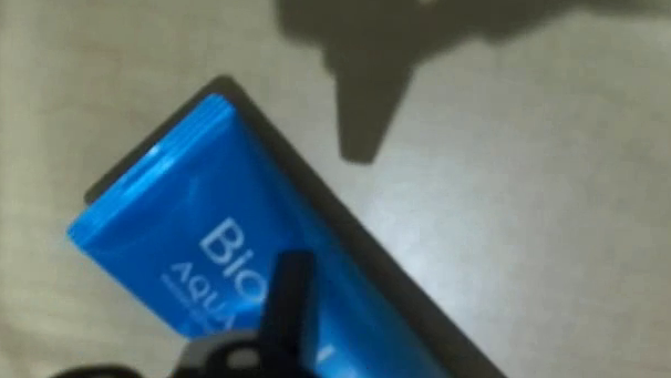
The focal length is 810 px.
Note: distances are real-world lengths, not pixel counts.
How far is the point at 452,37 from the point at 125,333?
0.118 m

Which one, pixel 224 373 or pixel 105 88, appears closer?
pixel 224 373

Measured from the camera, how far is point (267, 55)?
0.604 ft

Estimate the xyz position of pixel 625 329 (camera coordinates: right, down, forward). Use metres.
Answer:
(0.071, 0.034, 0.193)

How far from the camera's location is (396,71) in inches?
7.07

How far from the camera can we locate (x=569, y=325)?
19.6 cm

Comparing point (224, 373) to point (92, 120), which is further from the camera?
point (92, 120)

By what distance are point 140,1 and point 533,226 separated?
10.3cm

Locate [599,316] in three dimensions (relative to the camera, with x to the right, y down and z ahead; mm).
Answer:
(64, 31, 193)

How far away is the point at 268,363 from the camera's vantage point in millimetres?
117

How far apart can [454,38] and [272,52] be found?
0.041 meters

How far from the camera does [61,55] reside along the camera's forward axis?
0.194 metres

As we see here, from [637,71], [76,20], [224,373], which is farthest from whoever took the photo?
[76,20]

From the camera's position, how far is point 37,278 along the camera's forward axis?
22.0cm

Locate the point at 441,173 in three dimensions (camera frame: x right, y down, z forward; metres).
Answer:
(0.025, -0.004, 0.187)

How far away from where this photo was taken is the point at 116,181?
0.668ft

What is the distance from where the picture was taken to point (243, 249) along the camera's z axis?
0.607 ft

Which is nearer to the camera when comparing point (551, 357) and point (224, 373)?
point (224, 373)

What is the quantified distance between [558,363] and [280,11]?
0.109 m

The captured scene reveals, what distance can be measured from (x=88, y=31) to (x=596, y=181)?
0.120 m

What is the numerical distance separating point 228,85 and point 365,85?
32 mm

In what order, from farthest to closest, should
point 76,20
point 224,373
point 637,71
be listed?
point 76,20
point 637,71
point 224,373

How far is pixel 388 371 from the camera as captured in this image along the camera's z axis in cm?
18.6
